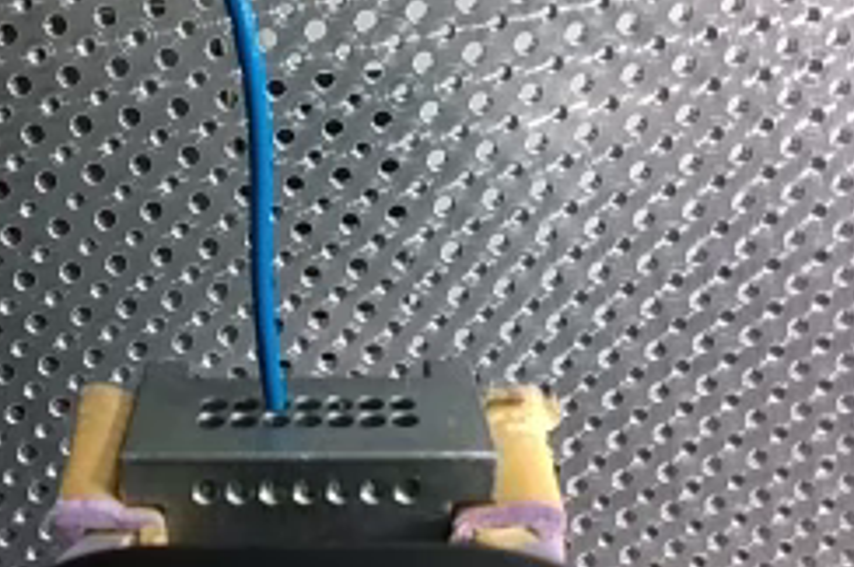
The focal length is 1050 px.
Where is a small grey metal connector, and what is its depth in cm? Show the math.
Location: (306, 428)
Endpoints: (113, 453), (491, 453)
Span in pixels = 491 − 113 = 378 px
Real span ≈ 4.0 cm
Distance from the camera = focal length × real span / span in pixels = 1050 × 4.0 / 378 = 11.1 cm
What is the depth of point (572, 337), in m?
0.454
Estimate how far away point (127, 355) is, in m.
0.457
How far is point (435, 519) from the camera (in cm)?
11.4
